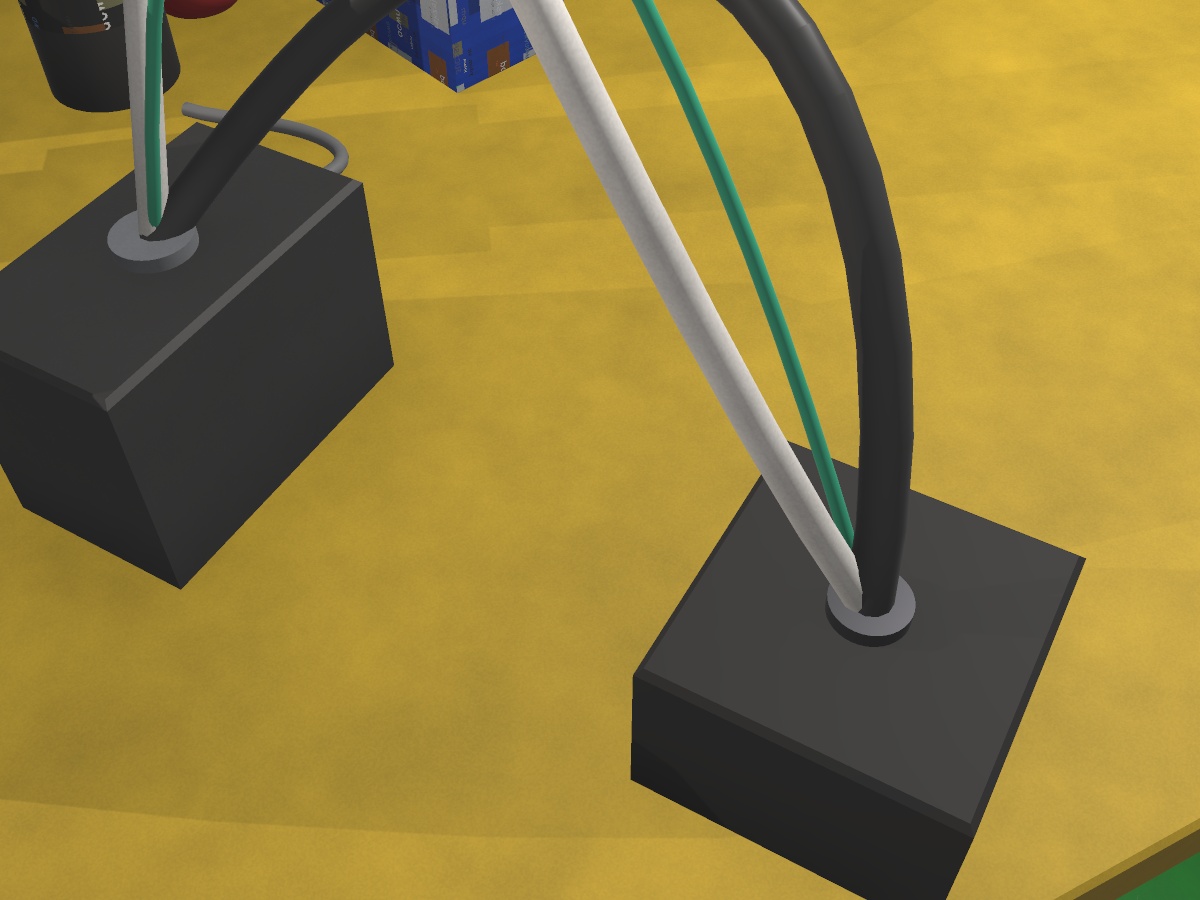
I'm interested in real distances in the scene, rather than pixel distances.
range the spot at pixel column 27, row 618 to the spot at pixel column 1066, row 189 = 17.3 inches
camera depth of the spot at pixel column 434, row 45 = 23.9 inches
more remote of the spot at pixel column 185, row 143 and the spot at pixel column 1066, row 189 = The spot at pixel column 1066, row 189
